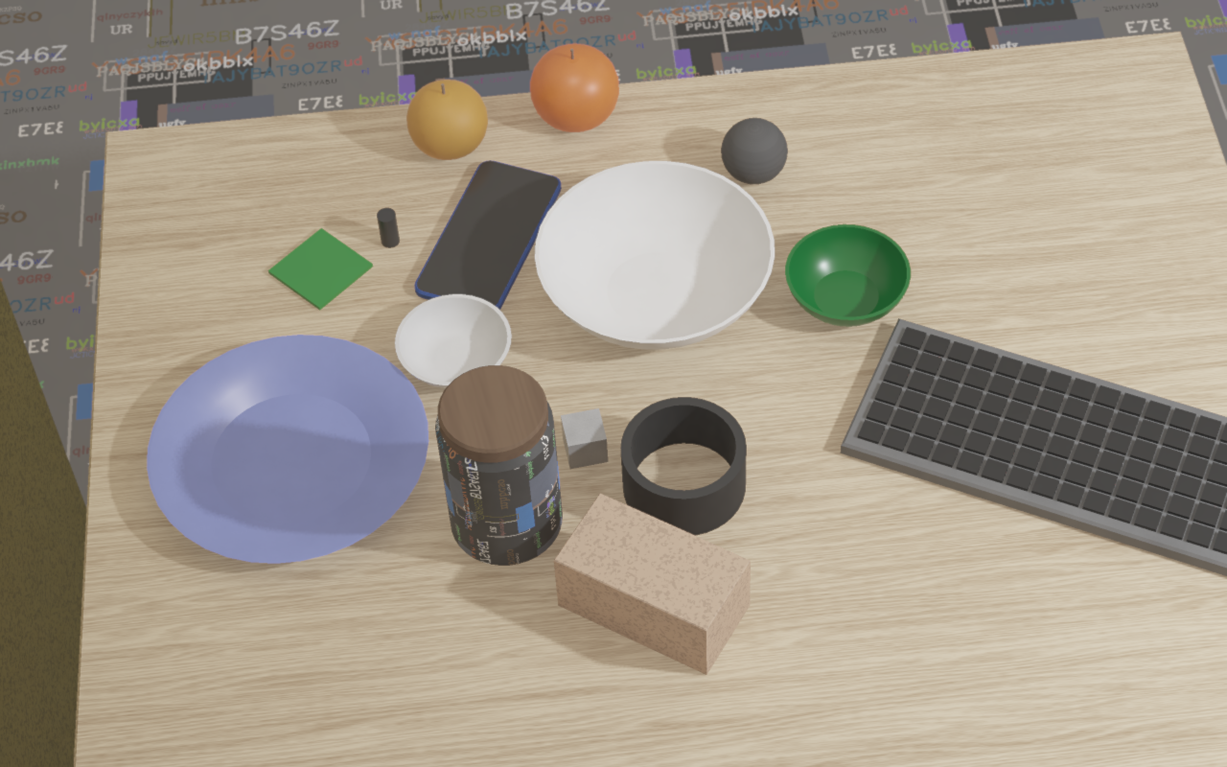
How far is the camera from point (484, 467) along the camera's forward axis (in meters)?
1.598

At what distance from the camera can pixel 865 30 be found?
9.586 feet

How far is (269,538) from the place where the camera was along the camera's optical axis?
170.6cm

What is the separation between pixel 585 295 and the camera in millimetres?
1836

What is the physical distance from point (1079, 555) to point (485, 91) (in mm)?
1380

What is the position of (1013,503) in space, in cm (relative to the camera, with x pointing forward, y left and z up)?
(170.4, -29.0, -8.7)

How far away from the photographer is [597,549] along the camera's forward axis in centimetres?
163.1

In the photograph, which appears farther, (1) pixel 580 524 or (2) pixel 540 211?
(2) pixel 540 211

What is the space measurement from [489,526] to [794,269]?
1.128ft

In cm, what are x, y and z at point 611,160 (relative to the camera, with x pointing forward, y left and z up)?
(193.5, 0.2, 18.3)

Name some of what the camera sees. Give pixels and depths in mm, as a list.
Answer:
- bowl (451,337): 1822 mm

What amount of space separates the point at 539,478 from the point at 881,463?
0.889ft

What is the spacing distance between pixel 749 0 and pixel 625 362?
49.48 inches

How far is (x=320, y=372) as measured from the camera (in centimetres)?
179.7

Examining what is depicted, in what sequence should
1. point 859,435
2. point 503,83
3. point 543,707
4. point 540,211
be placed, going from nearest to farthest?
point 543,707
point 859,435
point 540,211
point 503,83

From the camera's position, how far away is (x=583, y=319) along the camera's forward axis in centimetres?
180.5

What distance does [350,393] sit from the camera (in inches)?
70.37

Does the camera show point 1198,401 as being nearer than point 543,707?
No
